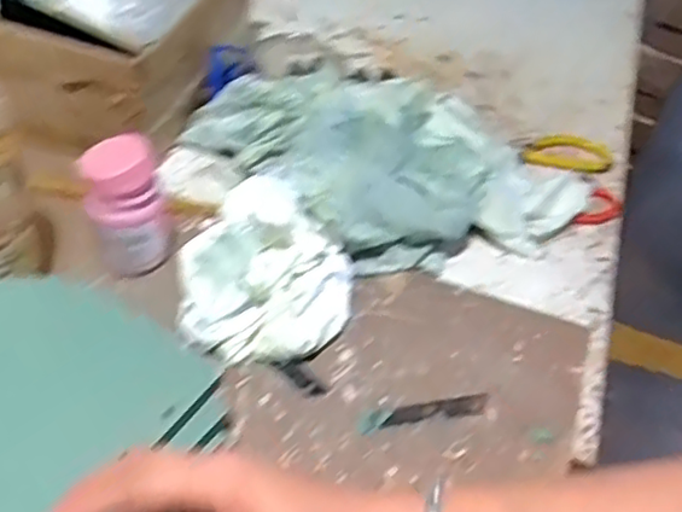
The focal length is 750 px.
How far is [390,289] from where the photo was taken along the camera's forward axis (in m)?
0.621

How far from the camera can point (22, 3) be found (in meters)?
0.684

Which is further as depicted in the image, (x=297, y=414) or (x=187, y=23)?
(x=187, y=23)

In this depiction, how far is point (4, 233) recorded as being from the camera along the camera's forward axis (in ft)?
1.735

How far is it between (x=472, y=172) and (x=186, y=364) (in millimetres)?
317

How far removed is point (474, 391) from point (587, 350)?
0.106m

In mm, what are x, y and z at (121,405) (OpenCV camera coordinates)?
(-145, 98, 496)

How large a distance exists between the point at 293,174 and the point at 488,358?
23.0 cm

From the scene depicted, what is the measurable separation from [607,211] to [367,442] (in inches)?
14.26

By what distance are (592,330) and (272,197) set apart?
11.37 inches

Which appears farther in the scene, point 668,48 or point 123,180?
point 668,48

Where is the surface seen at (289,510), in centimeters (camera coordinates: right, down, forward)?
(-2.1, 10.2, 30.2)

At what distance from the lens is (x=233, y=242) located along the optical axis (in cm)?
59.7

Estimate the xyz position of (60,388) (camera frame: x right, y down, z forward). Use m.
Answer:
(-0.184, 0.087, 0.495)

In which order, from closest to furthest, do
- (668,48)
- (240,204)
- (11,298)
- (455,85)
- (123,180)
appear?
(11,298)
(123,180)
(240,204)
(455,85)
(668,48)

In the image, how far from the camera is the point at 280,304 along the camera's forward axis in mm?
566

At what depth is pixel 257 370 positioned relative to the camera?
548 mm

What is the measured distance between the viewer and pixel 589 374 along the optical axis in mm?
583

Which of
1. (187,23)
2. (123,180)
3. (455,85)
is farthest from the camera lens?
(455,85)

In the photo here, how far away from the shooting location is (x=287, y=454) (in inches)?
20.22

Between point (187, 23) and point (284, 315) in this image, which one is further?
point (187, 23)

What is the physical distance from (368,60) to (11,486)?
567 millimetres

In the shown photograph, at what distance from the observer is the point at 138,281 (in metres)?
0.624
